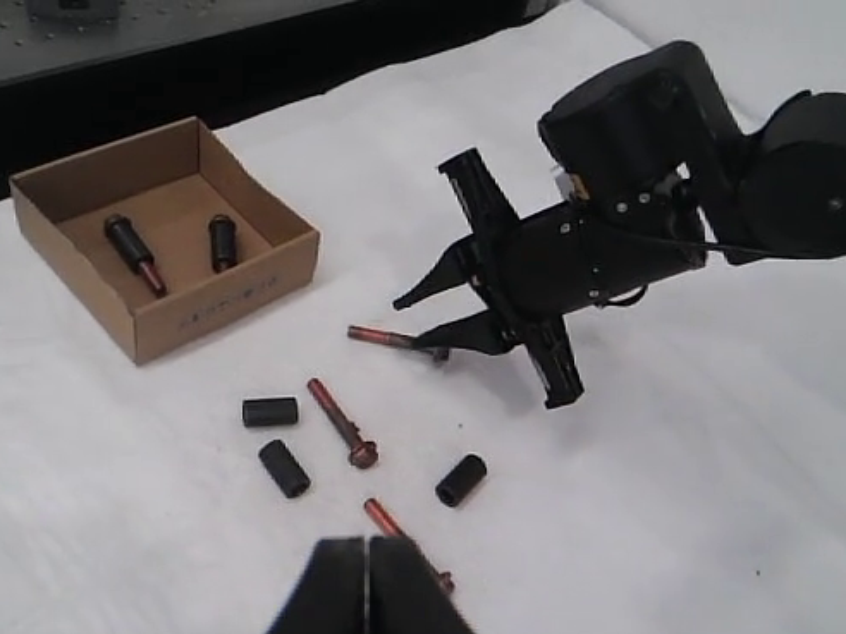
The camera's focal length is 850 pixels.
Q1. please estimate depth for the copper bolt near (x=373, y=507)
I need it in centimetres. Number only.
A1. 50.0

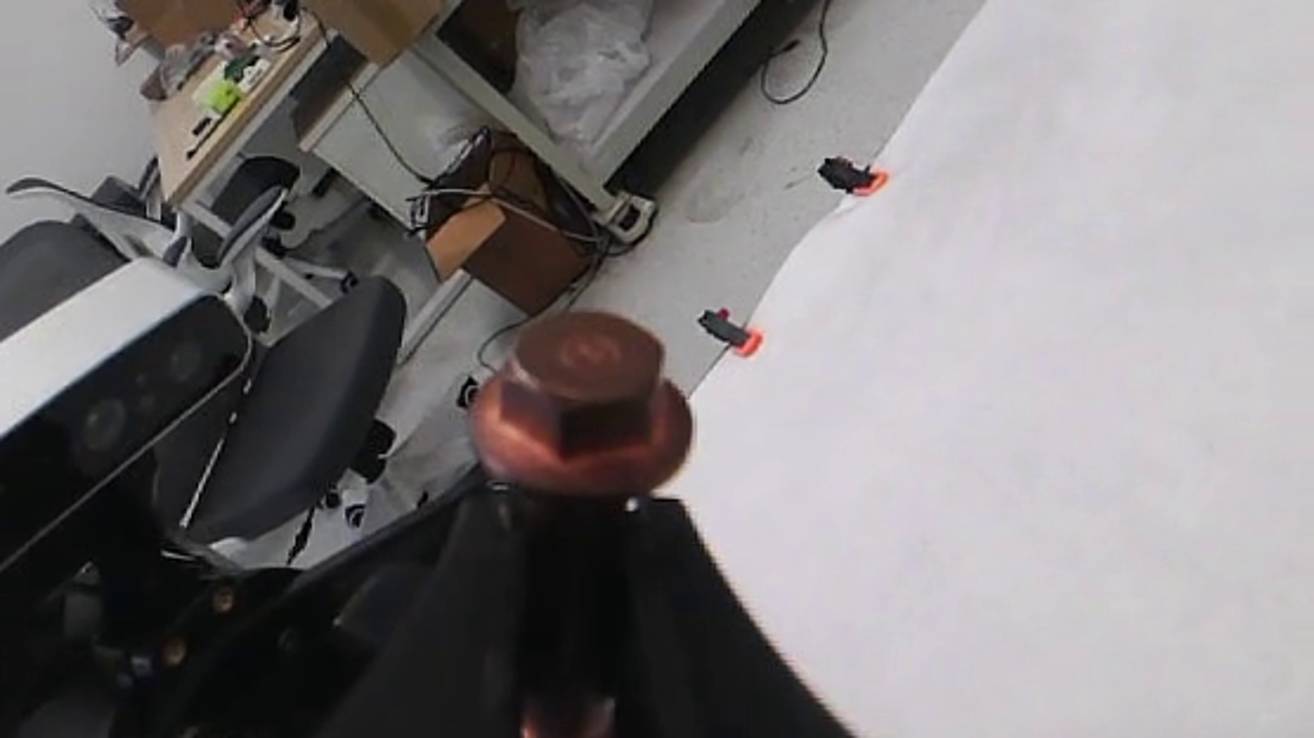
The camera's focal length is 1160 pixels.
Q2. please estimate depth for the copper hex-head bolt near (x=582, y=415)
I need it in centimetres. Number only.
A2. 9.2

